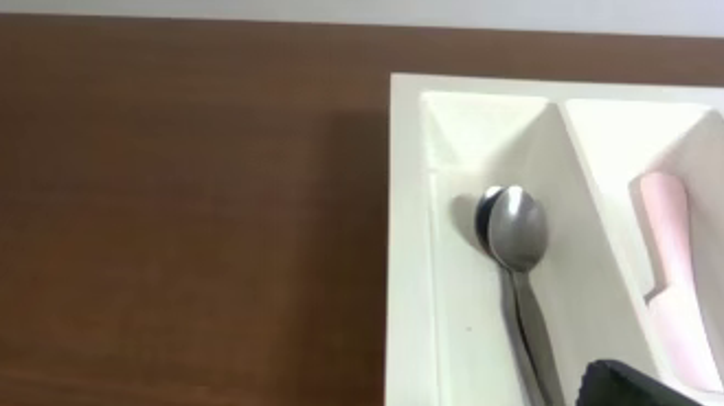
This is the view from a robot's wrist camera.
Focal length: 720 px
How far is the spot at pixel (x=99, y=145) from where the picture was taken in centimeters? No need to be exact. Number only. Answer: 45
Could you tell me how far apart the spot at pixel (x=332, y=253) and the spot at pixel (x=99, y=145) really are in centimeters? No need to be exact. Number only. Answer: 18
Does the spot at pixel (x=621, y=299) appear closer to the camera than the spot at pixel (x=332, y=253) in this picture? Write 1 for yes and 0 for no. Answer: 1
